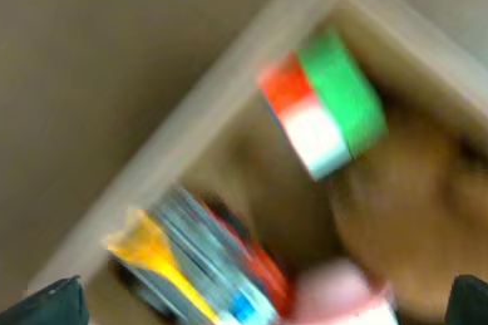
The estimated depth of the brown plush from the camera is 7.8 inches.
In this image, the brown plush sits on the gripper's right.
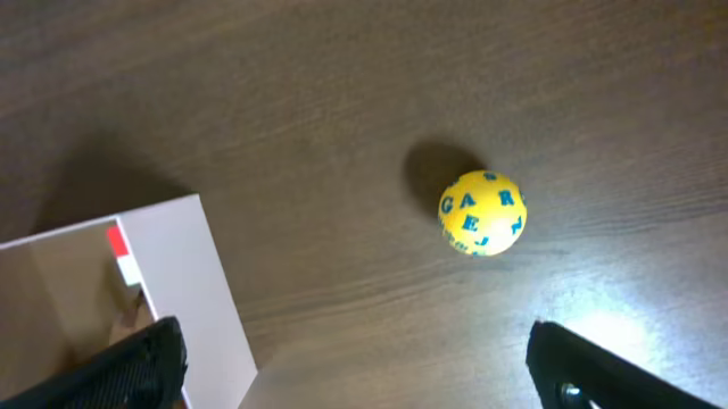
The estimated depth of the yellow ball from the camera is 10.3 inches.
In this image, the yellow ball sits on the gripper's right.
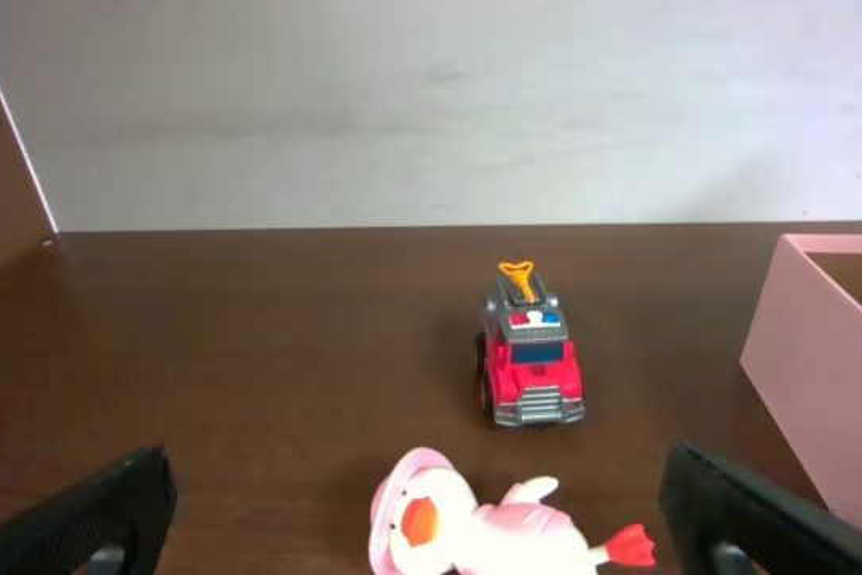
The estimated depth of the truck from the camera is 12.9 inches.
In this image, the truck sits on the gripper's right.
